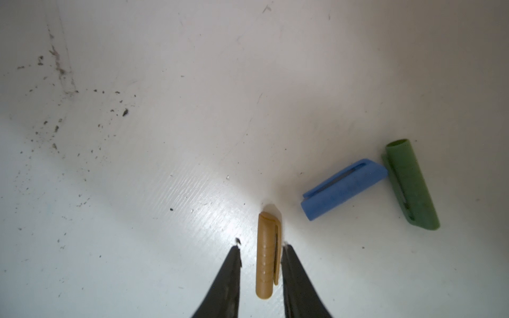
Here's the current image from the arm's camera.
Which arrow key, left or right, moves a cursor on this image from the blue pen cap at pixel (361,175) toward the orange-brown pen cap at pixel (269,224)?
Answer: left
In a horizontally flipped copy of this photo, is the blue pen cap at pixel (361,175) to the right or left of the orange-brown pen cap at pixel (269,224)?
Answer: left
